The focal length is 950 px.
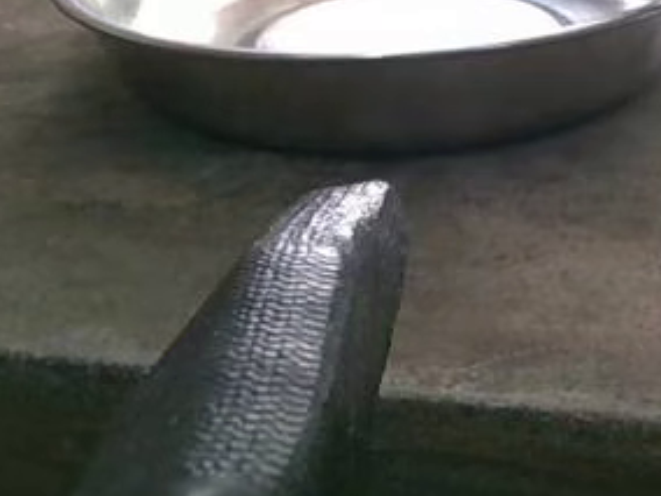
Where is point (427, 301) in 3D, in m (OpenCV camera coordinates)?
(0.018, 0.009, 0.172)

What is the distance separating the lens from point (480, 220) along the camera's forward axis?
193mm

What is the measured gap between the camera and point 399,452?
0.518ft

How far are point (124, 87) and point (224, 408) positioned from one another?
0.713 feet

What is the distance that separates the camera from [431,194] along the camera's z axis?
8.02 inches

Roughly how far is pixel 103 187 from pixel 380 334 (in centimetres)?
14.7

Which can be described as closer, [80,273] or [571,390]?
[571,390]

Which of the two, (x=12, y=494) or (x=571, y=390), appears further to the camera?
(x=12, y=494)

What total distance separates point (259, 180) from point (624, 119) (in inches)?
3.55

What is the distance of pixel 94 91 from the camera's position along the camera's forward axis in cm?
26.8

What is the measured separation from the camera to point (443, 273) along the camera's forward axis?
0.179m

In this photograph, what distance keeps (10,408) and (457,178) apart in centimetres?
9.7

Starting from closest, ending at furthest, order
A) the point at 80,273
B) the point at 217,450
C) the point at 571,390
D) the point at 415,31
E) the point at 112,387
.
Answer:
1. the point at 217,450
2. the point at 571,390
3. the point at 112,387
4. the point at 80,273
5. the point at 415,31

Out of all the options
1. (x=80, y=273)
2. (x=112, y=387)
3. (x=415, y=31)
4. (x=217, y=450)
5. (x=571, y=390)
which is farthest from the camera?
(x=415, y=31)

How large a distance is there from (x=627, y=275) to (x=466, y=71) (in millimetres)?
54

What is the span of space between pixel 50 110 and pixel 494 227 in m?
0.130

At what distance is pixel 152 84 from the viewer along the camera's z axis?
0.227 meters

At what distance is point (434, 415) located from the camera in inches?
6.02

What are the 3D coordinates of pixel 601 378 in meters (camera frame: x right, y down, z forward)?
(0.043, 0.021, 0.150)

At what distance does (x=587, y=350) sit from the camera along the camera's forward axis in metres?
0.155

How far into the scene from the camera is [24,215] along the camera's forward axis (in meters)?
0.213

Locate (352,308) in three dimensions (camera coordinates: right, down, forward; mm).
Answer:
(2, 5, 76)

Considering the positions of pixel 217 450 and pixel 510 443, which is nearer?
pixel 217 450
